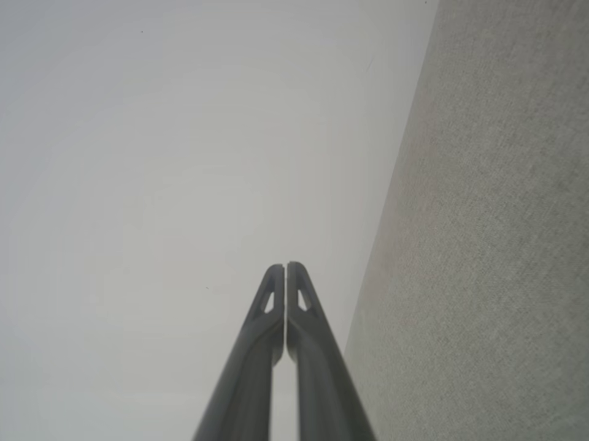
**Question:** Check whether the spot at pixel (x=551, y=322) lies at a greater depth than the spot at pixel (x=488, y=206). Return JSON.
**Answer:** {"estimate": false}

**Question:** checking depth order, the spot at pixel (x=578, y=232) or the spot at pixel (x=479, y=260) nearer the camera? Return JSON.
**Answer:** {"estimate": "spot at pixel (x=578, y=232)"}

**Question:** The spot at pixel (x=556, y=140) — depth? Measure in centimeters. Return JSON.
**Answer:** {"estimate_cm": 14.7}

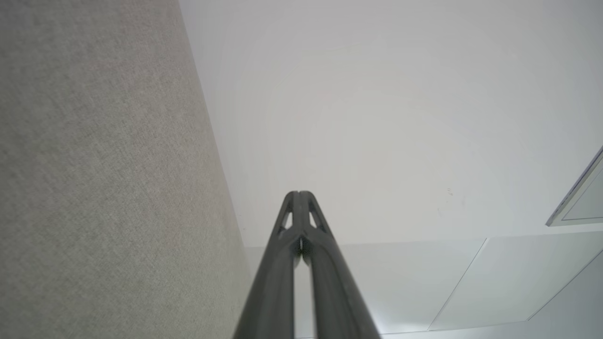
**Question:** Check whether the spot at pixel (x=217, y=267) lies at a greater depth than the spot at pixel (x=140, y=121). Return JSON.
**Answer:** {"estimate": true}

**Question:** checking depth order, the spot at pixel (x=40, y=147) or the spot at pixel (x=222, y=312) nearer the camera? Return JSON.
**Answer:** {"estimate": "spot at pixel (x=40, y=147)"}

**Question:** The spot at pixel (x=169, y=317) — depth? Measure in centimeters. Return JSON.
**Answer:** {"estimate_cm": 22.6}

